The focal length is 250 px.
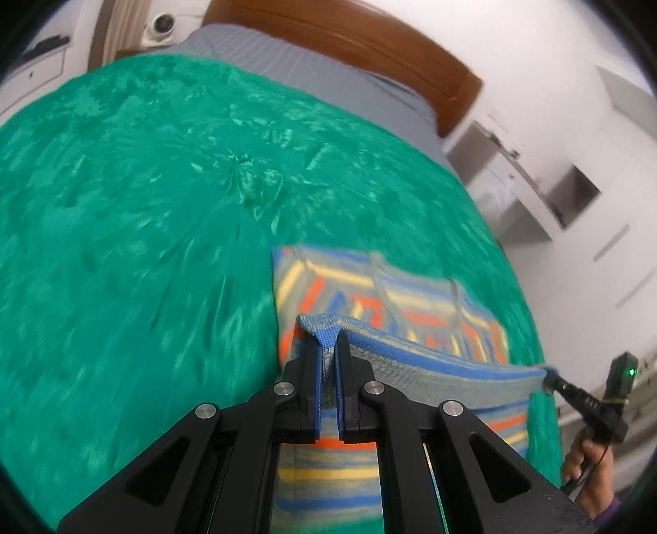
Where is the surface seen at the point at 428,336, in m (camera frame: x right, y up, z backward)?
(0.129, -0.081, -0.289)

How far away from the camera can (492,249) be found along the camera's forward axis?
0.584 metres

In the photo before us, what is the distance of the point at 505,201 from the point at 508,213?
89.3cm

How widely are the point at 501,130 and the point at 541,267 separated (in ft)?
4.205

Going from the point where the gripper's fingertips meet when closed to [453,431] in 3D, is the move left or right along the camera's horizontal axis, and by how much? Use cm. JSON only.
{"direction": "right", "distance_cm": 3.5}

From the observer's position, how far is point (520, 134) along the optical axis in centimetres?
141.2

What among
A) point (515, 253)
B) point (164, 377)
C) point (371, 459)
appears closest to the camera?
point (164, 377)

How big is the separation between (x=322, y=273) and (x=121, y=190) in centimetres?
26.1

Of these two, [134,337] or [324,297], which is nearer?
[134,337]

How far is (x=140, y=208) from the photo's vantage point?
0.697ft

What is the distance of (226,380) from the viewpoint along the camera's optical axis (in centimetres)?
17.1

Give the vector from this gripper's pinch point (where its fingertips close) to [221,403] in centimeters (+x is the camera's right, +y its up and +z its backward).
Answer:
(-7.8, -6.5, -2.9)

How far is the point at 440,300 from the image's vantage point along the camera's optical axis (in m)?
0.340

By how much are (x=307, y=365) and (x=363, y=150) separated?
591 mm

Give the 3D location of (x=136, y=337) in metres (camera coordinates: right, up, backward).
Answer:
(-0.150, -0.052, -0.153)

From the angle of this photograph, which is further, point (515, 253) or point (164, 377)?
point (515, 253)

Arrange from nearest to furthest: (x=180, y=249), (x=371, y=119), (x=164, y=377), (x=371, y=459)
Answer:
1. (x=164, y=377)
2. (x=371, y=459)
3. (x=180, y=249)
4. (x=371, y=119)

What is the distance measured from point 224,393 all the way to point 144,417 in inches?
2.72

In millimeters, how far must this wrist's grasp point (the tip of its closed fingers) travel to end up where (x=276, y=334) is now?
96

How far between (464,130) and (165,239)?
2.080m

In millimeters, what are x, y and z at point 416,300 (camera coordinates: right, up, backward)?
(120, -39, -319)

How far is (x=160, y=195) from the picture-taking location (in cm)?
23.4

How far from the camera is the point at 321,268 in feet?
0.916

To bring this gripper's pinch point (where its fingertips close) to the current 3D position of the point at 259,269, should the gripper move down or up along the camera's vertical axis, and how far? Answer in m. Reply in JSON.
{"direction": "up", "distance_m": 0.037}

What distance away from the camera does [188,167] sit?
27.9 cm

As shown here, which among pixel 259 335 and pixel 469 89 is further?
pixel 469 89

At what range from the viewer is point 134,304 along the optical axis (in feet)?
0.540
